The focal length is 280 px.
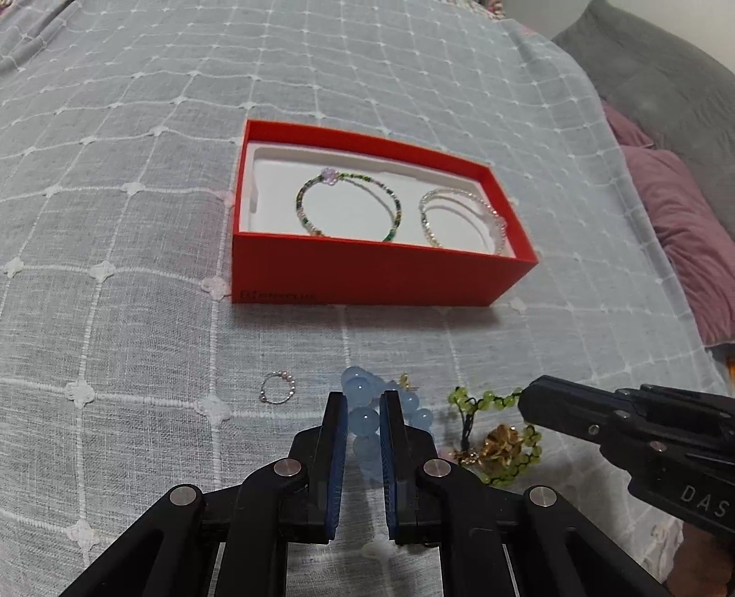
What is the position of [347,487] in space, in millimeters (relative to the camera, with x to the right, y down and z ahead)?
(-9, 86, 143)

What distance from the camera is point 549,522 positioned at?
5.5 centimetres

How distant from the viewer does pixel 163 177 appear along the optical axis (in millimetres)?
194

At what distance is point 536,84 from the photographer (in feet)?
1.802

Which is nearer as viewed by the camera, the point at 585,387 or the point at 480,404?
the point at 585,387

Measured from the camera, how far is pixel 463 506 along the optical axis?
6.5 cm

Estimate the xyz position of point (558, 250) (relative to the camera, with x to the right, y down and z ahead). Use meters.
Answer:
(0.211, -0.064, 0.323)

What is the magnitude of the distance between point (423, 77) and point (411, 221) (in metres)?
0.464

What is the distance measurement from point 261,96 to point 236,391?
29.8cm

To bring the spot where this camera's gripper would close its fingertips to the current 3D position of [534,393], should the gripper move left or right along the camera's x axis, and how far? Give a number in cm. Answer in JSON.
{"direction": "right", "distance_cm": 7.5}

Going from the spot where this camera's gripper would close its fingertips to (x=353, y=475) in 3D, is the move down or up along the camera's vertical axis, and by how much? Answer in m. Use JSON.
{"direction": "down", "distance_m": 0.046}

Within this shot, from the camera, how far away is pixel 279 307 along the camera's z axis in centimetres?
18.3

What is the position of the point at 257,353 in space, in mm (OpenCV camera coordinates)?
(-56, 23, 164)

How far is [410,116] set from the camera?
37.2cm

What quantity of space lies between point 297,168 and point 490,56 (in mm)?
690

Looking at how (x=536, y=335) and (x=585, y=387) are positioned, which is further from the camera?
(x=536, y=335)

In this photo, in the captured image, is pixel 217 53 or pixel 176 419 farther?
pixel 217 53

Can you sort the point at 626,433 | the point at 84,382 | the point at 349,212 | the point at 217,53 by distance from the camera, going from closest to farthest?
the point at 626,433, the point at 84,382, the point at 349,212, the point at 217,53

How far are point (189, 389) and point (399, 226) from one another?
0.146 m

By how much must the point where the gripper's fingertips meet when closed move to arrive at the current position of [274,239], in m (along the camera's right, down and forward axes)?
(-0.039, -0.064, 0.006)

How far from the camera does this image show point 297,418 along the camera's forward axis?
0.505ft

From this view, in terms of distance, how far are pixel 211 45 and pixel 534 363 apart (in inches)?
22.67

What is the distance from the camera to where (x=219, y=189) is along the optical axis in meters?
0.206

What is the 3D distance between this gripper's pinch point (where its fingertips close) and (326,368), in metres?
0.048

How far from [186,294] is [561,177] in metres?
0.537

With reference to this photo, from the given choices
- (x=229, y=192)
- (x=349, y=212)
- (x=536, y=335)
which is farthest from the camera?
(x=536, y=335)

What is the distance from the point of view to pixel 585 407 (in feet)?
0.376
